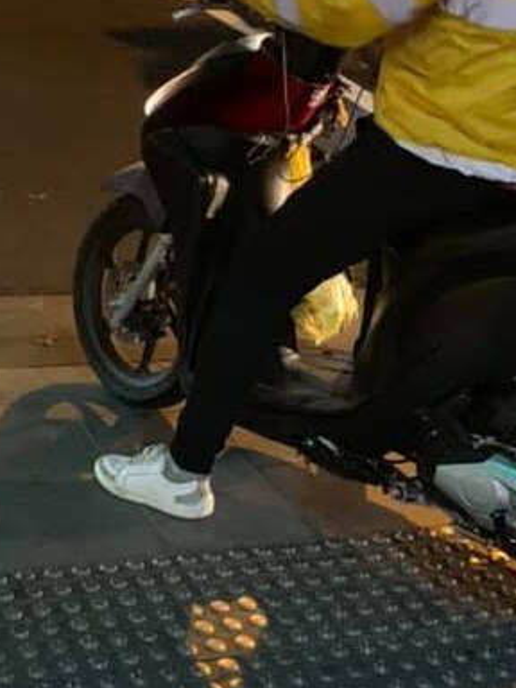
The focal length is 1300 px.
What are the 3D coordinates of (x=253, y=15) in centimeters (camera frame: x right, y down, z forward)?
(-1, -79, 312)

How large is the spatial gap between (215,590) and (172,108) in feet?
4.19

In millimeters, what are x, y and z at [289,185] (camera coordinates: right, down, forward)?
(80, -412, 3394)

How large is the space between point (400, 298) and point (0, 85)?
4.86m

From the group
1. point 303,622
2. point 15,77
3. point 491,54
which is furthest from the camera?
point 15,77

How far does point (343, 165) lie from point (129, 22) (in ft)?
22.4

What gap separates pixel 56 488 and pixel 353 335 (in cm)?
89

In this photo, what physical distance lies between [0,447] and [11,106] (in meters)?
3.71

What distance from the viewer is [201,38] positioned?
926cm

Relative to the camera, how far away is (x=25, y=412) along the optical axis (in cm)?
380

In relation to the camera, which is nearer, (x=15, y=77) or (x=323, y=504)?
(x=323, y=504)

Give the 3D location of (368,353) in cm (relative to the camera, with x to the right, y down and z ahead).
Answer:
(25, 2, 304)

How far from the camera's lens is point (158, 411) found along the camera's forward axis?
13.0 ft

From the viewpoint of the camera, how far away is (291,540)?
3393 mm

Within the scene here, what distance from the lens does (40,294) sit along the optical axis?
4.89 m

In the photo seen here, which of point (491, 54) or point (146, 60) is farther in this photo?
point (146, 60)

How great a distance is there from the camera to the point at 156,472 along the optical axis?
3.37 meters

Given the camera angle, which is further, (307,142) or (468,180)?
(307,142)

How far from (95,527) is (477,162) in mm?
1346

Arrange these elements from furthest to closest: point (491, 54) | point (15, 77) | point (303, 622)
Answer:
point (15, 77), point (303, 622), point (491, 54)

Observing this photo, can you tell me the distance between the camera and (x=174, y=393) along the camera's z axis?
3.81 m

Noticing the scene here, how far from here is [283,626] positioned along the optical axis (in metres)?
3.04

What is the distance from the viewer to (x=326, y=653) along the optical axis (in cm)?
298
